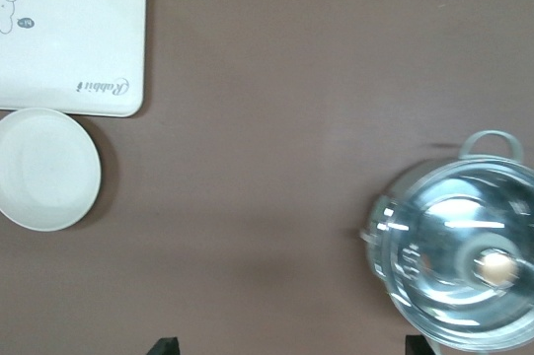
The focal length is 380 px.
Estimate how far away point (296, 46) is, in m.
0.589
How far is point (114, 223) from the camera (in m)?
0.635
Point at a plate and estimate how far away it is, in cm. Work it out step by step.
Location: (47, 169)
Edges: (50, 110), (50, 231)
Size in pixels = 231 - 110 = 121 px
Physical size ~ 19.5 cm
Depth = focal length * physical size / size in pixels = 380 * 19.5 / 121 = 61.2 cm
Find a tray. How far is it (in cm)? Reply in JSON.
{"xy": [70, 39], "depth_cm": 60.8}
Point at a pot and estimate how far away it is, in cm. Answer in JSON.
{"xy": [474, 256], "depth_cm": 42.4}
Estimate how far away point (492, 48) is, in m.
0.569
